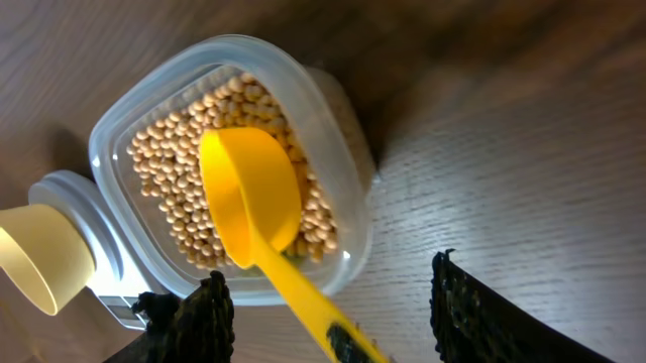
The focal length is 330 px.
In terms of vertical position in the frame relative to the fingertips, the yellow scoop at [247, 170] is further up.
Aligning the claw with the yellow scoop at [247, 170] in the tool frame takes 1.2 inches left and 0.7 inches up.
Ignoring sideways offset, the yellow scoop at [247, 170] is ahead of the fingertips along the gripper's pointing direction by 2.1 inches.
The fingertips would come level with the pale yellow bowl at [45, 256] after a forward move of 6.5 inches.
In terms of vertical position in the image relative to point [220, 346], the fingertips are further up.
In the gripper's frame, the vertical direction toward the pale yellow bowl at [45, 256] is down.
